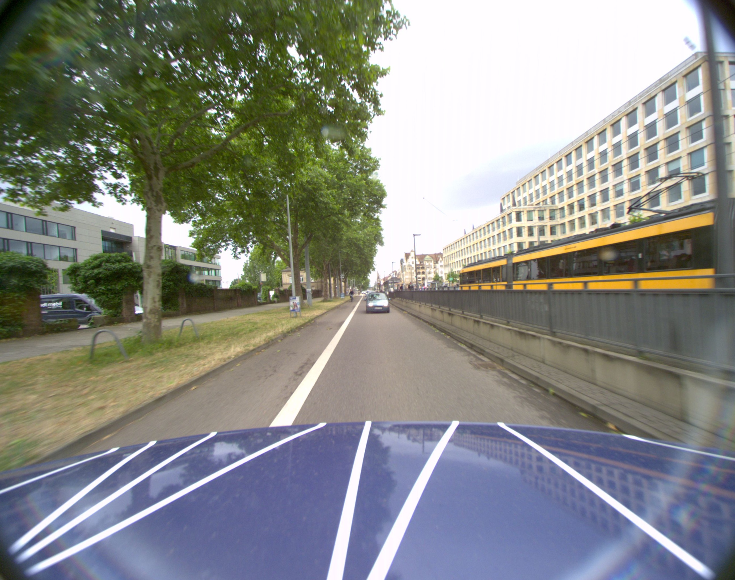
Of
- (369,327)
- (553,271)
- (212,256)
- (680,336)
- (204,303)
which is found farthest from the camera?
(212,256)

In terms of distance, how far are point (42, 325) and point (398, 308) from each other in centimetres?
2021

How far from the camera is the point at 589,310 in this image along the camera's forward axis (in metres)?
3.66

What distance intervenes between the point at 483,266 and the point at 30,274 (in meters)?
28.9

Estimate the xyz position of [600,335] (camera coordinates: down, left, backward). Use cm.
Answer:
(58, -316, -352)

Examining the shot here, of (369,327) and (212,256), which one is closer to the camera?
(369,327)

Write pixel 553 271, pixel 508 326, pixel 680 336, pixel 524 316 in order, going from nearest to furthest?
pixel 680 336
pixel 524 316
pixel 508 326
pixel 553 271

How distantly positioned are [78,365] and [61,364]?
118 centimetres

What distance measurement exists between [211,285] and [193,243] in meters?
4.19

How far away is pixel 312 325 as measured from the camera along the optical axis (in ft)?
41.5

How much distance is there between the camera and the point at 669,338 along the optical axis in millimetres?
2716

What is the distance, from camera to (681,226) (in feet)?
29.5

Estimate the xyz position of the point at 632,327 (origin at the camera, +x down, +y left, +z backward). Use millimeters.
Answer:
(416, -3135, -3069)

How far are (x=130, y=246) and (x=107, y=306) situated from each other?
55986mm

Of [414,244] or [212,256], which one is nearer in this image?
[414,244]

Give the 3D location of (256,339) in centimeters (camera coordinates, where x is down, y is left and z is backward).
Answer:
(161, 390, -893)

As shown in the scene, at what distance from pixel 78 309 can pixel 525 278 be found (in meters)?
29.9

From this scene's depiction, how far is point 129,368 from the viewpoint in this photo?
586 cm

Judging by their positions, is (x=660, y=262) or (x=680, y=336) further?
(x=660, y=262)

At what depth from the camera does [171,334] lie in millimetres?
10841

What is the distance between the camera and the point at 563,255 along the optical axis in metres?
14.4

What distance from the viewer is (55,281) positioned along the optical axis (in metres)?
11.9

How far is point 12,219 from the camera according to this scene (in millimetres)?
38024
